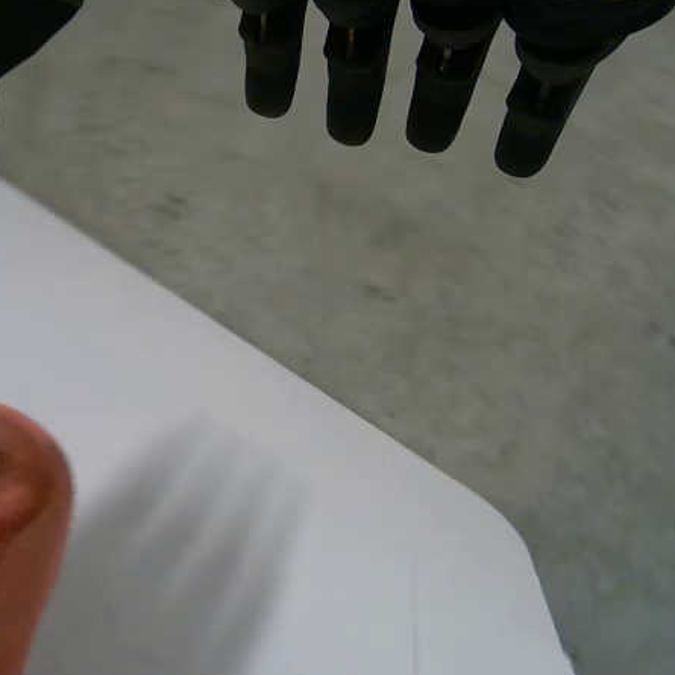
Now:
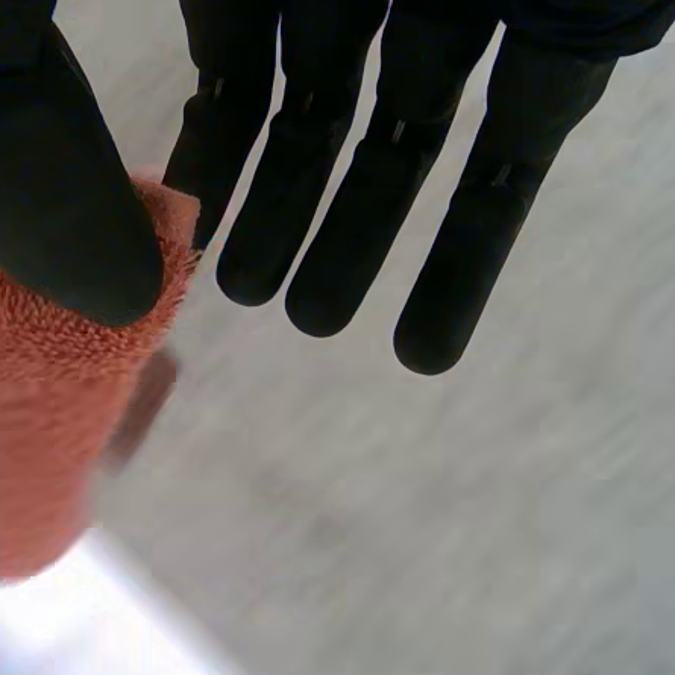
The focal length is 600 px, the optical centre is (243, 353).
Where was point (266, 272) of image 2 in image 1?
moved
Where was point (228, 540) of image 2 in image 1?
[296, 256]
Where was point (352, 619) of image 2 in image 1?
[428, 308]
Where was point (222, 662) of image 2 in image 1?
[307, 370]
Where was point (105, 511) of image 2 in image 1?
[169, 253]
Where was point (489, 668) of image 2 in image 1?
[566, 329]
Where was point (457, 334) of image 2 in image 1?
on the gripper
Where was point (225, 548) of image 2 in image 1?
[294, 264]
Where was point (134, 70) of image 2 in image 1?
out of view
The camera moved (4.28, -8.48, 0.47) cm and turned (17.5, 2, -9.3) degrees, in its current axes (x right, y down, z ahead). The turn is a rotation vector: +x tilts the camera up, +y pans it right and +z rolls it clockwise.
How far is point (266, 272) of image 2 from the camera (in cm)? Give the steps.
Match in image 1: it moved, so can't triangulate
Depth by eye ≈ 13.4 cm
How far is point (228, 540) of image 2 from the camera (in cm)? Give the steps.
Match in image 1: (296, 256)
Lens distortion: small
With the camera's turn undone = (296, 256) rotated by (-17.5, -2, 9.3) degrees = (275, 448)
Disparity in y = 448 − 540 = -92 px
Pixels from centre = 448 − 353 = 95 px
Depth = (focal length × move down − pixels from centre × move ahead) / disparity = (600 × (-8.48) − 95 × 0.47) / (-92) = (-5088 − 44.65) / (-92) = -5132.65 / (-92) = 55.8 cm
